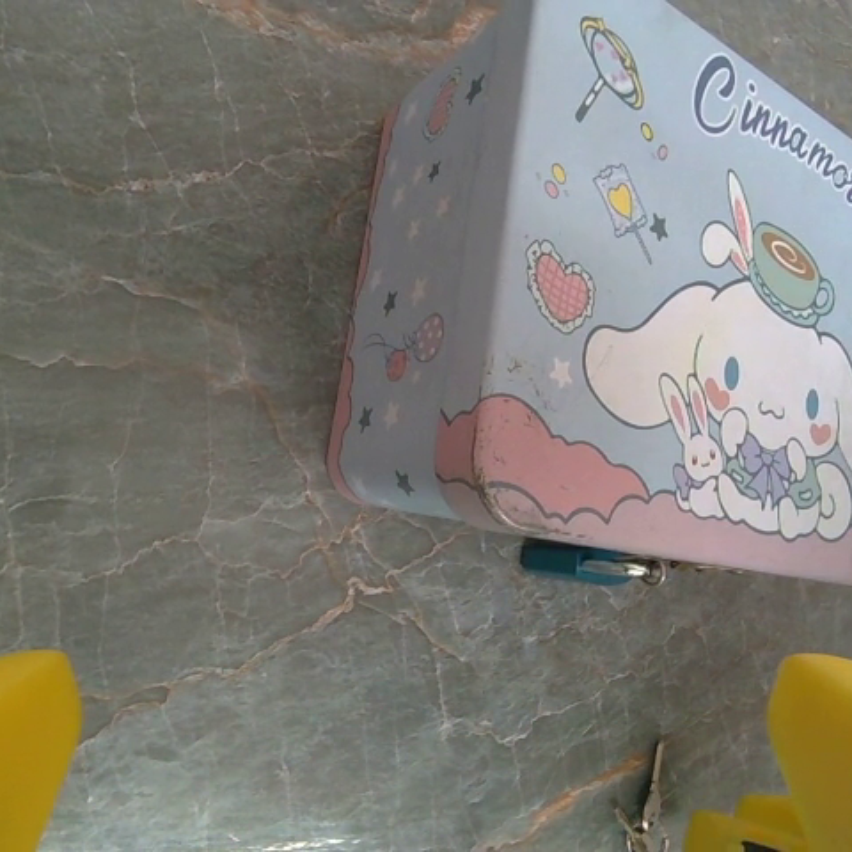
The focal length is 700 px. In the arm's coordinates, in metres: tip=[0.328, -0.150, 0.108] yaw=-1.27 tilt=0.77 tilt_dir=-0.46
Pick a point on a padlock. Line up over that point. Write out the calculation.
Padlock: at (572, 563)
Where the gripper would land: (213, 592)
Offset right in the picture ≈ 0.101 m
Offset up in the picture ≈ 0.001 m
Picture right, in the arm's axes = (cos(yaw), sin(yaw)) = (cos(-1.27), sin(-1.27)) = (0.296, -0.955)
Picture up, in the arm's axes = (-sin(yaw), cos(yaw)) = (0.955, 0.296)
Move = offset right · picture right + offset up · picture up = 0.101 · (0.296, -0.955) + 0.001 · (0.955, 0.296) = (0.031, -0.096) m
Goal = tip + move = (0.328, -0.150) + (0.031, -0.096) = (0.359, -0.246) m
Length of the move = √(0.031² + (-0.096)²) = 0.101 m
Lined up to begin with (within 0.02 m)? 0.101 ≥ 0.02, so no
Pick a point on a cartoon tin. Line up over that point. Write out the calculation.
Cartoon tin: at (689, 267)
Where the gripper would land: (213, 592)
Offset right in the picture ≈ 0.089 m
Offset up in the picture ≈ 0.076 m
Picture right, in the arm's axes = (cos(yaw), sin(yaw)) = (cos(-1.27), sin(-1.27)) = (0.296, -0.955)
Picture up, in the arm's axes = (-sin(yaw), cos(yaw)) = (0.955, 0.296)
Move = offset right · picture right + offset up · picture up = 0.089 · (0.296, -0.955) + 0.076 · (0.955, 0.296) = (0.099, -0.062) m
Goal = tip + move = (0.328, -0.150) + (0.099, -0.062) = (0.427, -0.212) m
Length of the move = √(0.099² + (-0.062)²) = 0.117 m
Lined up to begin with (within 0.02 m)? 0.117 ≥ 0.02, so no
